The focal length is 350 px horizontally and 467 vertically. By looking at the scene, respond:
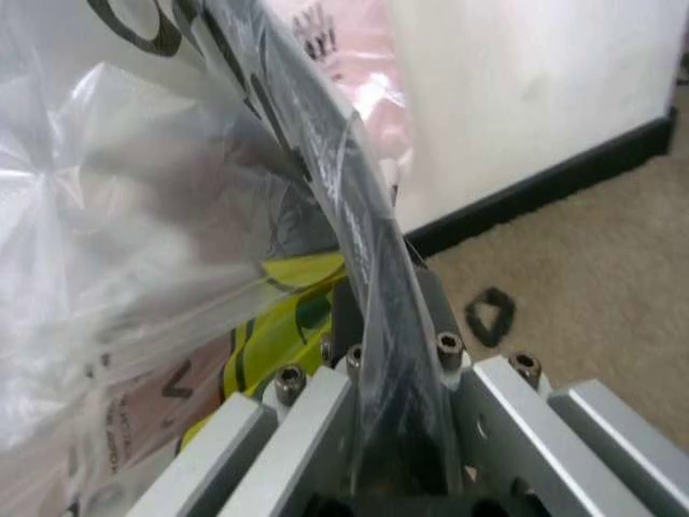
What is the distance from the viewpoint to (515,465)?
6.9cm

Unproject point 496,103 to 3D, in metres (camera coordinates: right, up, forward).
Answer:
(0.193, 0.147, 0.433)

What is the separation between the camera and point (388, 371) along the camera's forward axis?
0.09 meters

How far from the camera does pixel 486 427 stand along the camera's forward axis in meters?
0.08

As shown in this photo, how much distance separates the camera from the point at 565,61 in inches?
16.22

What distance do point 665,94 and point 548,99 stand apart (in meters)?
0.16

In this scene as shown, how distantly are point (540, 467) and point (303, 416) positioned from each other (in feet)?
0.15

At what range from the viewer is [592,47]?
1.330 feet

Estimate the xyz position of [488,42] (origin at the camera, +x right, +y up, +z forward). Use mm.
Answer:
(165, 185, 391)

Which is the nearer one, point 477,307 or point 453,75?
point 453,75

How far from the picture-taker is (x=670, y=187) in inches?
18.44

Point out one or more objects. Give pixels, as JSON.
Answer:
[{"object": "bag", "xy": [129, 215]}]

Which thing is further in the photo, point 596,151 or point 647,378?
point 596,151

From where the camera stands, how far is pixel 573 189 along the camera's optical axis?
51.2 cm

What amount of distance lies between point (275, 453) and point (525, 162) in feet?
1.70

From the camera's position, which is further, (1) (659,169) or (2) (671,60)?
(1) (659,169)

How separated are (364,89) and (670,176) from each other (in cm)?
45.9

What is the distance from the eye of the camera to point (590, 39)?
400mm
